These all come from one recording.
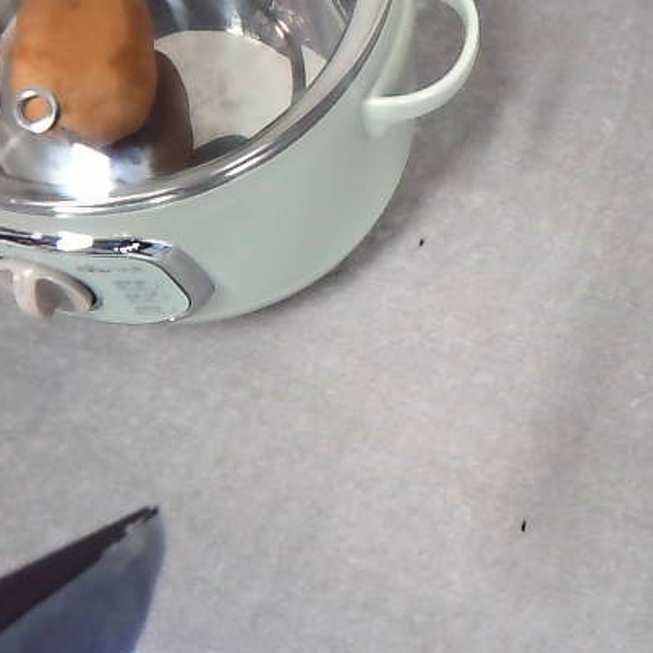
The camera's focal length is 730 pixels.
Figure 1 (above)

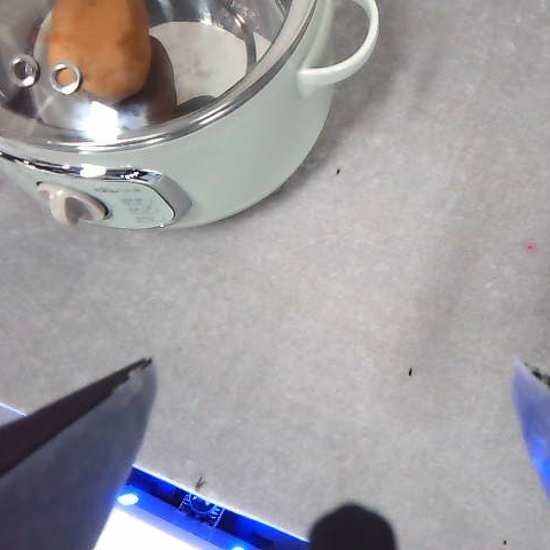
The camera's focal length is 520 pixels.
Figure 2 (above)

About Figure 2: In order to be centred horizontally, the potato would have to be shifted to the right.
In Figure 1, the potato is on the left.
